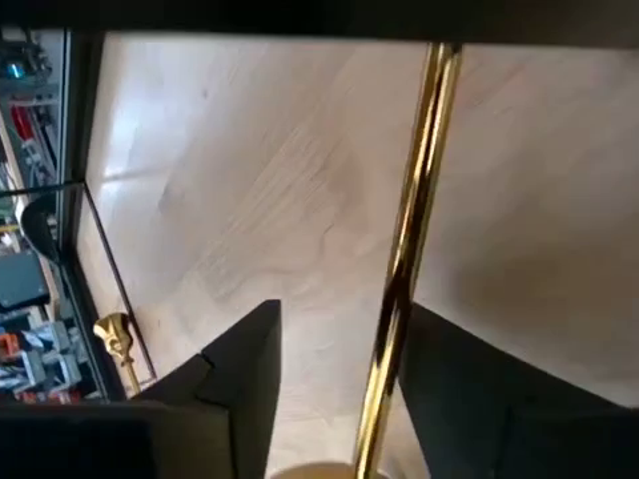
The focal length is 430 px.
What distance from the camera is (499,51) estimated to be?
87 mm

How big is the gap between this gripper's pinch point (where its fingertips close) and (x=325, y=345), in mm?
51

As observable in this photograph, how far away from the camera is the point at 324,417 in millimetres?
170

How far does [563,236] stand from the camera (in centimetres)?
8.6

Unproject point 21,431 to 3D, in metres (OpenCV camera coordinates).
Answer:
(-0.024, 0.016, 0.033)

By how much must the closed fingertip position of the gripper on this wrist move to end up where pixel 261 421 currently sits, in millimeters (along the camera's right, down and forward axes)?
(-14, 13, -33)

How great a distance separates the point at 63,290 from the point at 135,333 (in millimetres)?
237

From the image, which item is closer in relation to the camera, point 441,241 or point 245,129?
point 441,241

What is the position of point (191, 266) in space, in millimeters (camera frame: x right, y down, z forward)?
(-73, 15, 239)

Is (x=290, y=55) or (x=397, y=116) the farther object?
(x=290, y=55)

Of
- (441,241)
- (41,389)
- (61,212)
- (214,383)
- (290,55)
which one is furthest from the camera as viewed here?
(41,389)

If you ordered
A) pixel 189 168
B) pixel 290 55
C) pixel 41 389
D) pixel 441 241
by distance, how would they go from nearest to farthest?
pixel 441 241 → pixel 290 55 → pixel 189 168 → pixel 41 389

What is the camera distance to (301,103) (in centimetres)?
13.5

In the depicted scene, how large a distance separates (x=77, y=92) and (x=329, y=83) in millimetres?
284

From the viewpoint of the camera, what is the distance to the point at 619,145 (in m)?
0.076

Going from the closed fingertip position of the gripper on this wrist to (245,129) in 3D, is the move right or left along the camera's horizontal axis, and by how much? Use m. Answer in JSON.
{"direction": "left", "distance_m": 0.032}

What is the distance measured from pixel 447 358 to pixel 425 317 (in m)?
0.018

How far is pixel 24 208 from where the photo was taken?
0.544 metres

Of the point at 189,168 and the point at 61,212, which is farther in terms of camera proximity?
the point at 61,212

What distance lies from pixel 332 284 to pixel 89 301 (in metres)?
0.515

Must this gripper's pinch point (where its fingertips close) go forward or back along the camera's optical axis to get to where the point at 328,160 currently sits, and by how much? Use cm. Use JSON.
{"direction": "forward", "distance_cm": 2.3}

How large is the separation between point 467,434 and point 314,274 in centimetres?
8.8

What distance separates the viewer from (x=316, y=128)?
0.436ft

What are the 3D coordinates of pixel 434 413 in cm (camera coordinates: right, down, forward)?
(2.1, 3.2, 8.1)

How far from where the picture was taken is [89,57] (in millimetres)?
296

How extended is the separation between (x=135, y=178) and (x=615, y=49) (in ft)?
0.888

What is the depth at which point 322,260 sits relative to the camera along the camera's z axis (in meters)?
0.146
